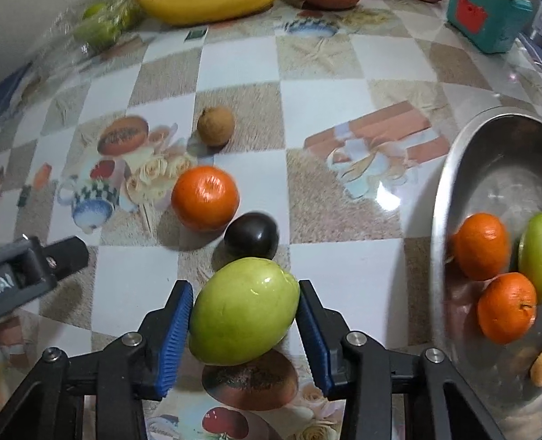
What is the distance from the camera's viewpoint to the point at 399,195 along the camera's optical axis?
6.06 inches

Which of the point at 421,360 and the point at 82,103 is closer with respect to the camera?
the point at 421,360

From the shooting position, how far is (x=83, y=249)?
12.0 cm

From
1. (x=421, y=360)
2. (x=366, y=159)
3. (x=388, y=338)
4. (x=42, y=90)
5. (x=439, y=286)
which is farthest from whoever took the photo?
(x=42, y=90)

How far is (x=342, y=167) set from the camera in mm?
163

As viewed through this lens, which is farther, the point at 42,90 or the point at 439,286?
the point at 42,90

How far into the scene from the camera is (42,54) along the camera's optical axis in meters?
0.234

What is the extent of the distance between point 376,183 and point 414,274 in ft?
0.191

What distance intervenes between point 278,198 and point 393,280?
0.082m

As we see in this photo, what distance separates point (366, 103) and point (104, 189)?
20.5 centimetres

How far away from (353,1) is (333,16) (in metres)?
0.031

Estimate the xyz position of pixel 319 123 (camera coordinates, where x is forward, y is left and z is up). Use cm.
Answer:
(17.5, -3.4, 6.4)

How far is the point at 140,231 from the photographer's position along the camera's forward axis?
16.7 cm

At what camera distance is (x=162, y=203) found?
17.1 cm

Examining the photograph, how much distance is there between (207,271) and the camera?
0.504 feet

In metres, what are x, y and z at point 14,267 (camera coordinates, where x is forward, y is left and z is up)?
(0.063, 0.088, -0.017)

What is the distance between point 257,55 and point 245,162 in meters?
0.106

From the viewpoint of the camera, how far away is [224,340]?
93 millimetres

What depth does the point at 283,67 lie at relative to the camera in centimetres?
19.3

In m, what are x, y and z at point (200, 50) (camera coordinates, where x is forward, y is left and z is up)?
(0.212, 0.061, 0.157)

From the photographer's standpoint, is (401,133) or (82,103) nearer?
(401,133)

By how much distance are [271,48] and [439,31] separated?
18.8 centimetres

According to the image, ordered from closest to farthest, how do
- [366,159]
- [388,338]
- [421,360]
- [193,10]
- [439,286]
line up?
[421,360], [439,286], [388,338], [366,159], [193,10]
